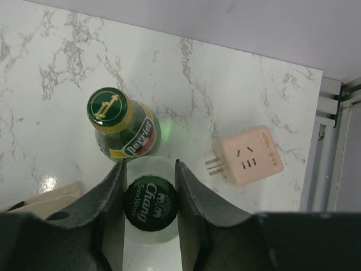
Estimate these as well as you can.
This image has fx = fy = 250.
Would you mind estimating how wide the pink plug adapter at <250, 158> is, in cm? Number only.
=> 5.4
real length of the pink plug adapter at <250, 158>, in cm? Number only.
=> 8.9
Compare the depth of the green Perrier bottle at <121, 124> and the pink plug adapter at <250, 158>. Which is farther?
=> pink plug adapter
